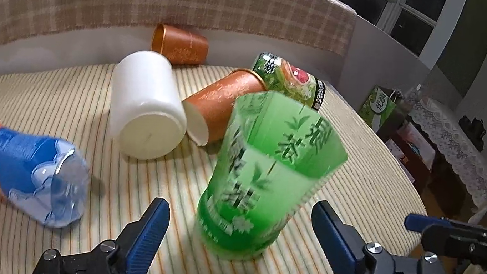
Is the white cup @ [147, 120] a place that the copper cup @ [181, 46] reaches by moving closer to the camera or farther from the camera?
closer

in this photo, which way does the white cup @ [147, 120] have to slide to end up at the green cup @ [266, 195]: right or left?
right

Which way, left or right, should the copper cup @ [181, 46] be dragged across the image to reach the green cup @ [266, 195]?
right

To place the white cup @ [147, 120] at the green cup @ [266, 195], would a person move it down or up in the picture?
down

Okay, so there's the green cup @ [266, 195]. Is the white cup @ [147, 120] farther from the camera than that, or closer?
farther

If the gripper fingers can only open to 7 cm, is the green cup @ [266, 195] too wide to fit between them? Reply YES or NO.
NO

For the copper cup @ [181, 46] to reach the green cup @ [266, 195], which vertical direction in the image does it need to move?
down

